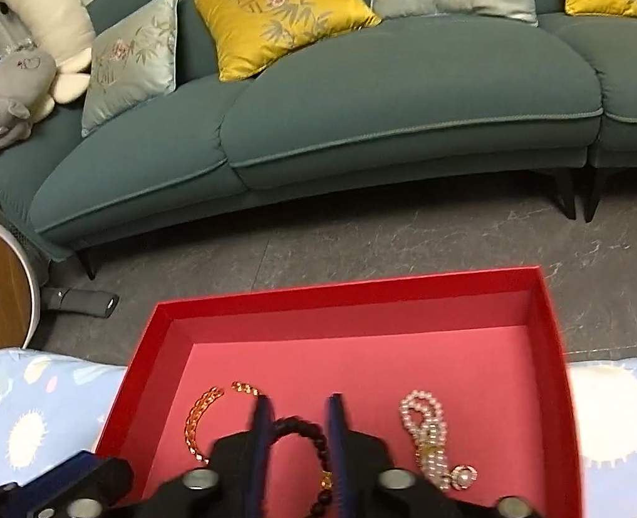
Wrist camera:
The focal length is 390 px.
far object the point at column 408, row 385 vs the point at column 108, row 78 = the point at column 108, row 78
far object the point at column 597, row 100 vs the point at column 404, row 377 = the point at column 597, row 100
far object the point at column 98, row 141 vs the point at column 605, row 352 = the point at column 98, row 141
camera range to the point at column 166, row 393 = 0.237m
